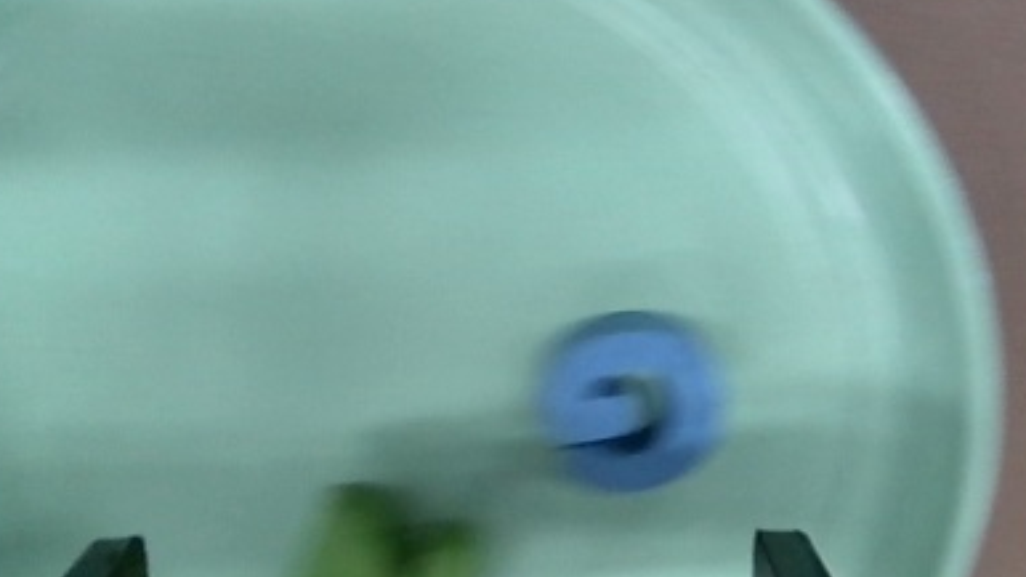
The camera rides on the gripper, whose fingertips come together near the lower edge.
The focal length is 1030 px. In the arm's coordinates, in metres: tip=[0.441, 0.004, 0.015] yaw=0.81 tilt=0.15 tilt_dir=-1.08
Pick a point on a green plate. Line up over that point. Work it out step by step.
Green plate: at (190, 187)
Spot straight below the gripper: (463, 482)
Offset right in the image ~ -0.044 m
Offset up in the image ~ 0.055 m
Image right, in the arm's axes = (cos(yaw), sin(yaw)) = (cos(0.81), sin(0.81)) = (0.689, 0.724)
Image up, in the arm's axes = (-sin(yaw), cos(yaw)) = (-0.724, 0.689)
Move = offset right * image right + offset up * image up = -0.044 * (0.689, 0.724) + 0.055 * (-0.724, 0.689) = (-0.070, 0.006) m
Target = tip + move = (0.441, 0.004) + (-0.070, 0.006) = (0.371, 0.010) m
Distance to move = sqrt((-0.070)**2 + 0.006**2) = 0.070 m
Lined up already (within 0.02 m)? 0.070 >= 0.02, so no
